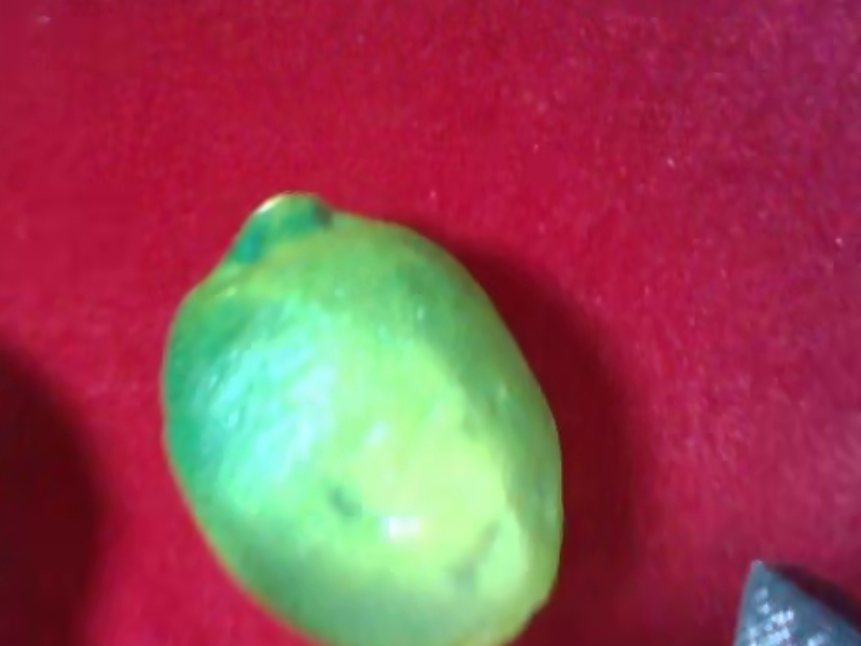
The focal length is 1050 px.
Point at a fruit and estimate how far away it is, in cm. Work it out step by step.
Position in the image: (362, 435)
Edge pixels: (187, 298), (553, 584)
Size in pixels = sqrt((553 - 187)^2 + (584 - 298)^2) = 464 px
True size ≈ 7.5 cm
Distance = focal length * true size / size in pixels = 1050 * 7.5 / 464 = 17.0 cm
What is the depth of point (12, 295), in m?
0.219
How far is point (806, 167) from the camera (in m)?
0.201
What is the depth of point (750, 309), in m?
0.207
